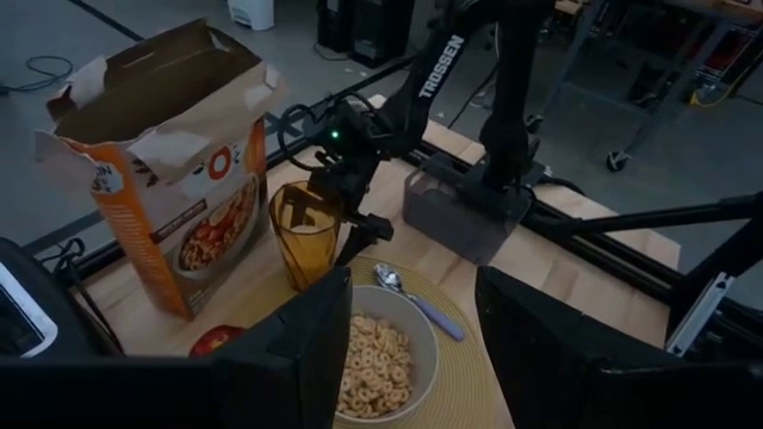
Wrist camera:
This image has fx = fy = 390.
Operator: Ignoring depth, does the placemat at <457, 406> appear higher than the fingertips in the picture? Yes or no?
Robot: No
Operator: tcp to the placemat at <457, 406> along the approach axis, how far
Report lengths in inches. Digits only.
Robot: 11.1
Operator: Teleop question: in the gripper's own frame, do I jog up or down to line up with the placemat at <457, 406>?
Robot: down
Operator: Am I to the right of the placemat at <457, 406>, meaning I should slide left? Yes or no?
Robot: No
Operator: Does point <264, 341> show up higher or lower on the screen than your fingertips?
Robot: Lower
